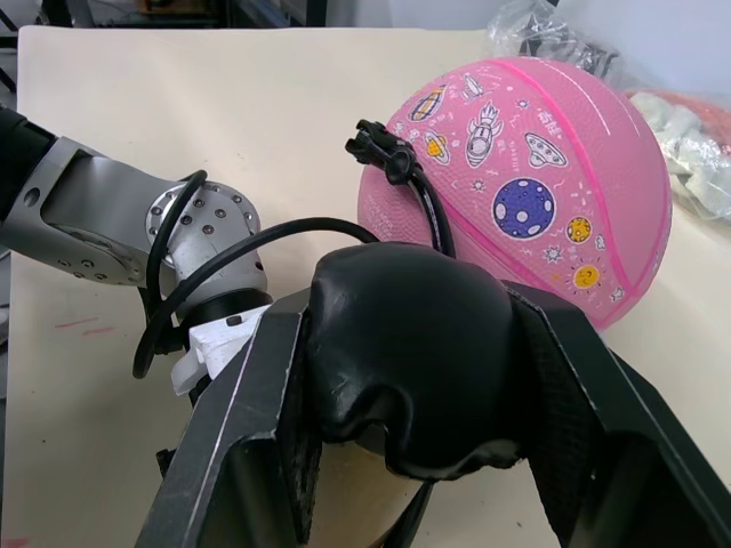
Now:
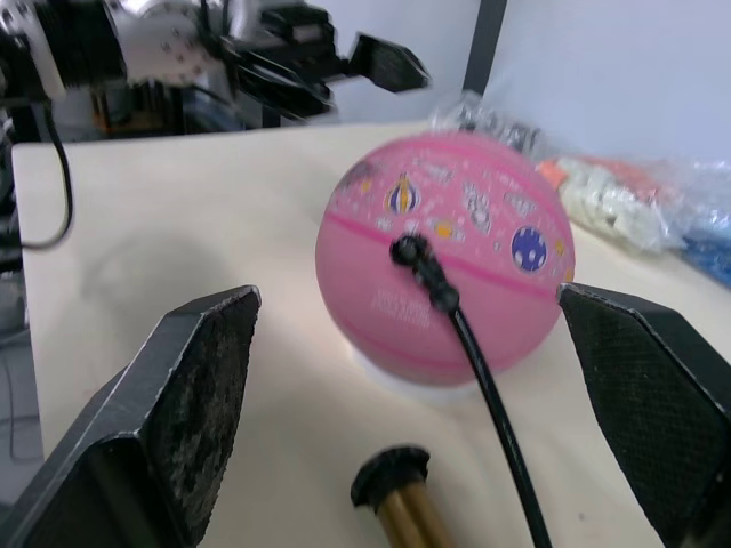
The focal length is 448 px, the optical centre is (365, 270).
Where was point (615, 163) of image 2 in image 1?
[704, 106]
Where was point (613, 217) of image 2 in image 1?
[688, 174]
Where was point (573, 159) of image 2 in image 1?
[653, 95]
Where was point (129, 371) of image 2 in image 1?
on the gripper
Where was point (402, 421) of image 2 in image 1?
hidden
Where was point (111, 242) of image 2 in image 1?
[111, 150]
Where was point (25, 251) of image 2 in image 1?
hidden
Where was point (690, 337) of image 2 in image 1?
on the gripper
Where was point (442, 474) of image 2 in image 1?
hidden
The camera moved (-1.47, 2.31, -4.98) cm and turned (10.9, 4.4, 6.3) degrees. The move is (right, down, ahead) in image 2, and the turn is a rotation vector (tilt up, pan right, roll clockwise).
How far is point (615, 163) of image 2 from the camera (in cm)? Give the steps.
Same point in image 1: (704, 106)
Lens distortion: too large to triangulate
Depth ≈ 68.7 cm
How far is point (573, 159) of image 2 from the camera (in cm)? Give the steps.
Same point in image 1: (653, 95)
Lens distortion: small
Corrected for the turn = (653, 95) rotated by (-10.9, -4.4, -6.3) degrees = (578, 167)
Parallax in y = 167 − 159 = 8 px, too small to triangulate
Depth ≈ 69.4 cm
